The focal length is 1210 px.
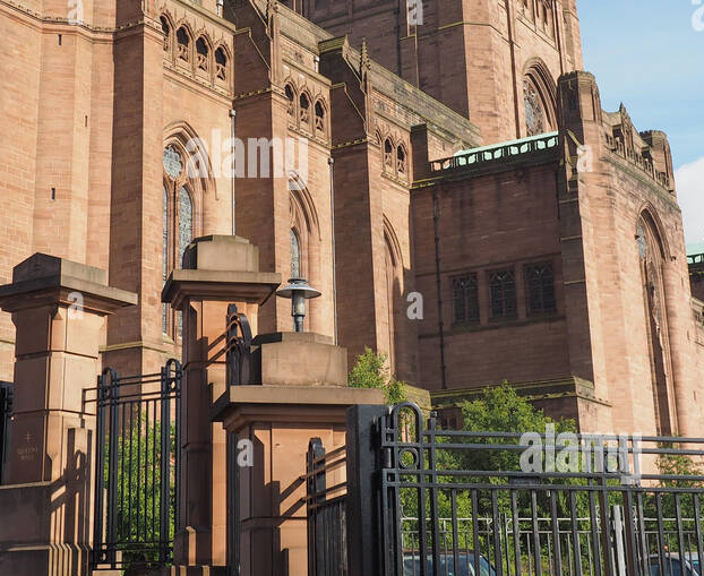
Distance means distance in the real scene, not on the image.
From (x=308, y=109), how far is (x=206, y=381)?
102 feet

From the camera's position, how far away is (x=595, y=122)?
144ft

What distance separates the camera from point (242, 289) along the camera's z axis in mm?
11079

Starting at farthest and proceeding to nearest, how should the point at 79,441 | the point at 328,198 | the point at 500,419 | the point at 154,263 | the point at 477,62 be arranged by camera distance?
1. the point at 477,62
2. the point at 328,198
3. the point at 500,419
4. the point at 154,263
5. the point at 79,441

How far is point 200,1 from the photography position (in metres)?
38.5

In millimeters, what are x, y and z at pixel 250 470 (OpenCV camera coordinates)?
(-740, 1320, 8889)

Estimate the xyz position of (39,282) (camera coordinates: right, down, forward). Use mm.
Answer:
(-3028, -50, 11574)

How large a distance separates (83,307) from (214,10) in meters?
28.9

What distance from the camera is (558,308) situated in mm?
42964

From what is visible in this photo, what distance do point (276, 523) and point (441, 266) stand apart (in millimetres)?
37624

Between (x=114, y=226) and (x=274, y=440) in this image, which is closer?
(x=274, y=440)

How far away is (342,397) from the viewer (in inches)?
345

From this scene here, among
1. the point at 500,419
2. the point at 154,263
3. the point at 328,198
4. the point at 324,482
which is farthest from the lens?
the point at 328,198

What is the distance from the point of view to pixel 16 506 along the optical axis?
37.5ft

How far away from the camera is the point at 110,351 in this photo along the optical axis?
28.6m

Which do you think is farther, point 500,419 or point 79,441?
point 500,419

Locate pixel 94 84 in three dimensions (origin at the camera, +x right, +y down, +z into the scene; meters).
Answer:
(-6.61, -5.23, 30.56)

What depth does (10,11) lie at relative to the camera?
94.7ft

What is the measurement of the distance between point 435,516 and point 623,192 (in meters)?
39.4

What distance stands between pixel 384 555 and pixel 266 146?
98.8ft

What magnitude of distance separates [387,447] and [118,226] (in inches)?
929

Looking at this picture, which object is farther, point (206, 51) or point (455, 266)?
point (455, 266)

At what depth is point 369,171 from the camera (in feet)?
137
